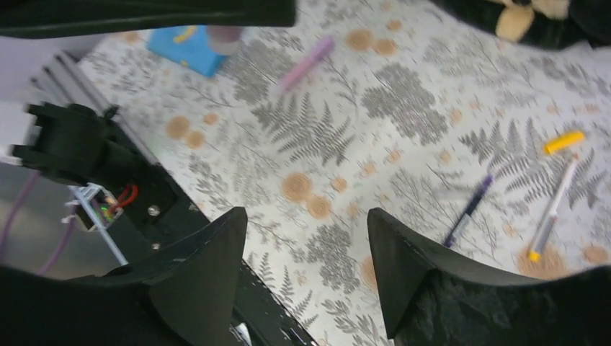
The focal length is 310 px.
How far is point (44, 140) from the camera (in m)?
0.327
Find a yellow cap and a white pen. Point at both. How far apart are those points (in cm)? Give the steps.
Yellow cap: at (567, 140), depth ≈ 35.6 cm
White pen: at (548, 221), depth ≈ 33.9 cm
Difference in the image plane ≈ 9.8 cm
Depth difference = 35.6 - 33.9 = 1.7 cm
Distance = √(difference in the image plane² + depth difference²) = √(9.8² + 1.7²) = 9.9 cm
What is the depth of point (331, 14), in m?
0.478
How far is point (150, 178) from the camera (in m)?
0.450
